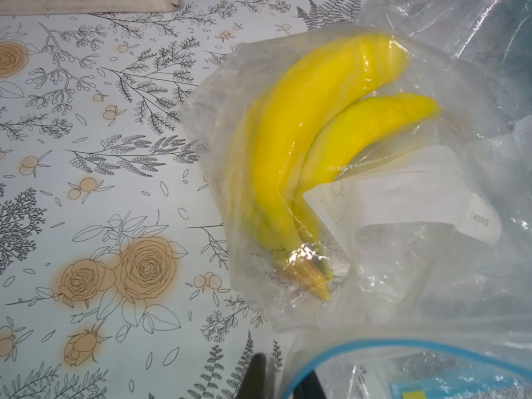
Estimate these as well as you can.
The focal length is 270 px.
How far forward of the tool tip is the yellow banana near x=375, y=118, along the tool axis (mm)? Roughly is fine. Return JSON. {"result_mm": 118}
Find the left/right offset of the yellow banana near x=375, y=118 relative to the tips of the gripper. Give it in mm. Roughly is fine. Return JSON. Count right as positive. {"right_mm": 64}
